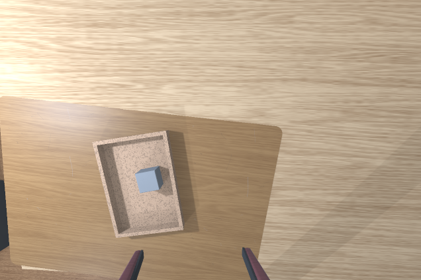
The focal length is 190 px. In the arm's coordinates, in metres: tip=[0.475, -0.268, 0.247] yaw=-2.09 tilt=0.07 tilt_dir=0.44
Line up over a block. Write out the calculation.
Block: at (149, 179)
Where the gripper would land: (198, 175)
Error right in the picture ~ -0.093 m
Error up in the picture ~ 0.003 m
Picture right, in the arm's axes = (cos(yaw), sin(yaw)) = (cos(-2.09), sin(-2.09)) = (-0.496, -0.868)
Picture up, in the arm's axes = (-sin(yaw), cos(yaw)) = (0.868, -0.496)
Move = error right * picture right + error up * picture up = -0.093 * (-0.496, -0.868) + 0.003 * (0.868, -0.496) = (0.049, 0.079) m
Goal = tip + move = (0.475, -0.268) + (0.049, 0.079) = (0.524, -0.189) m
Length of the move = sqrt(0.049**2 + 0.079**2) = 0.093 m
Lined up before moving (within 0.02 m)? 0.093 >= 0.02, so no
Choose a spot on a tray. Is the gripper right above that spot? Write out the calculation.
Tray: at (125, 189)
Where the gripper would land: (198, 175)
Error right in the picture ~ -0.159 m
Error up in the picture ~ -0.030 m
Picture right, in the arm's axes = (cos(yaw), sin(yaw)) = (cos(-2.09), sin(-2.09)) = (-0.496, -0.868)
Picture up, in the arm's axes = (-sin(yaw), cos(yaw)) = (0.868, -0.496)
Move = error right * picture right + error up * picture up = -0.159 * (-0.496, -0.868) + (-0.030) * (0.868, -0.496) = (0.053, 0.153) m
Goal = tip + move = (0.475, -0.268) + (0.053, 0.153) = (0.528, -0.115) m
Length of the move = sqrt(0.053**2 + 0.153**2) = 0.162 m
Lined up (within 0.02 m)? 0.162 >= 0.02, so no
